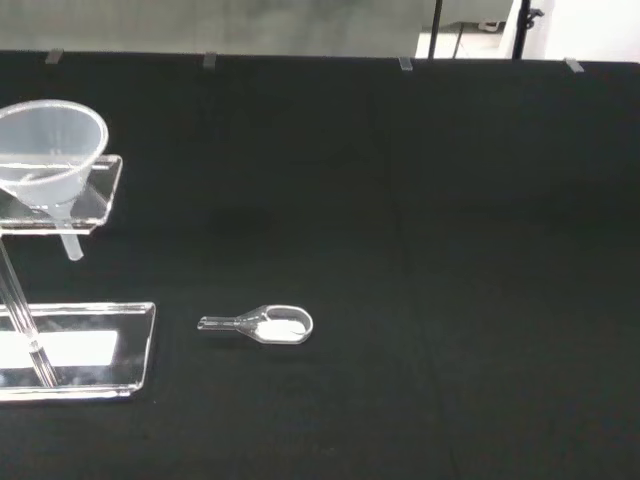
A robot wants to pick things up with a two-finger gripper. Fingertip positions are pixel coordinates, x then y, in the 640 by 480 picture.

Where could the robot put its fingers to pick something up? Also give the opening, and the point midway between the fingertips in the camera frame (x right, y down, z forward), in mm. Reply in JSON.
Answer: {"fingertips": [[272, 334], [284, 303]], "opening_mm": 39, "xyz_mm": [-42, 74, 582]}

